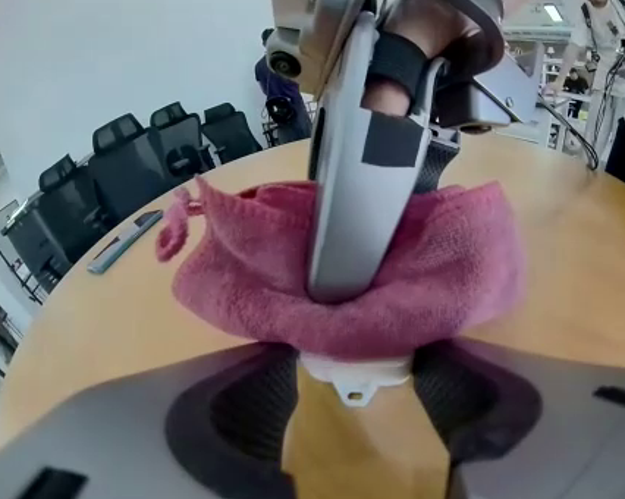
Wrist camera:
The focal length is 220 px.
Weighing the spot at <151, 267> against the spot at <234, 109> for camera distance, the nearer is the spot at <151, 267>.
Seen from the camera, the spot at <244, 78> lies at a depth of 2.20 m.
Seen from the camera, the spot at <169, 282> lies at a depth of 0.23 m.
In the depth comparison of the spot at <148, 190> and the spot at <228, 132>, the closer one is the spot at <148, 190>.
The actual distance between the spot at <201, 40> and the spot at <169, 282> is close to 2.98 m.
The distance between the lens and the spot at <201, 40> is 1.77 m.
